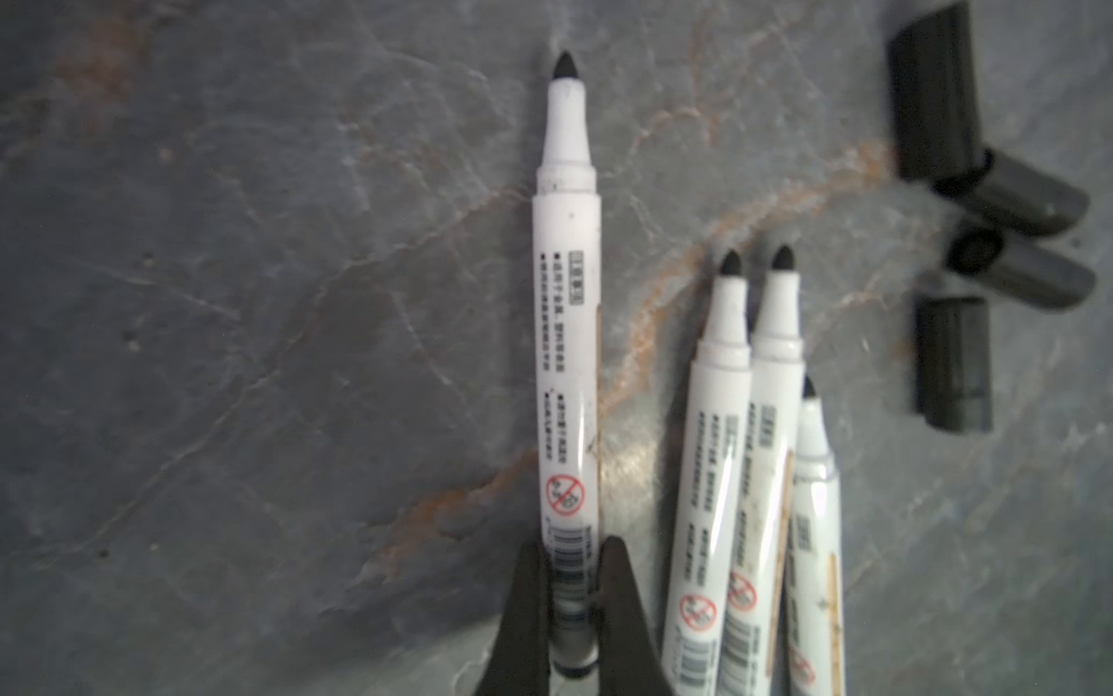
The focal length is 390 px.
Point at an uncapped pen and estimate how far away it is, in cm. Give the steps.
Position in the image: (567, 338)
Edge pixels: (536, 365), (597, 365)
Size in pixels = 597 - 536 = 61 px
Actual size: about 1.2 cm
Depth = focal length * actual size / size in pixels = 390 * 1.2 / 61 = 7.7 cm
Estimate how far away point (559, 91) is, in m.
0.07
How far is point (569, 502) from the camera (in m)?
0.08
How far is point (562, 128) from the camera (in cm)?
7.5
